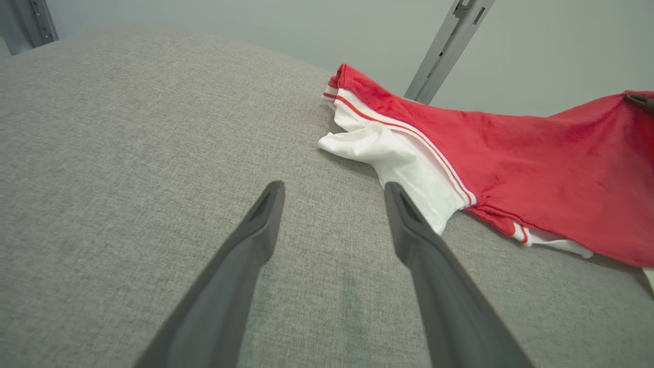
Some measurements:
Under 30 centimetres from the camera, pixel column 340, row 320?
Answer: yep
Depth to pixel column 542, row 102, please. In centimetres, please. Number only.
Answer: 64.3
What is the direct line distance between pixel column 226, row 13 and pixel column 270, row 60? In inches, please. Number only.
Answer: 14.7
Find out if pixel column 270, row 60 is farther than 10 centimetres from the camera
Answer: yep
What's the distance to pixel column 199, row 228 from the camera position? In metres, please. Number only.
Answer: 0.139
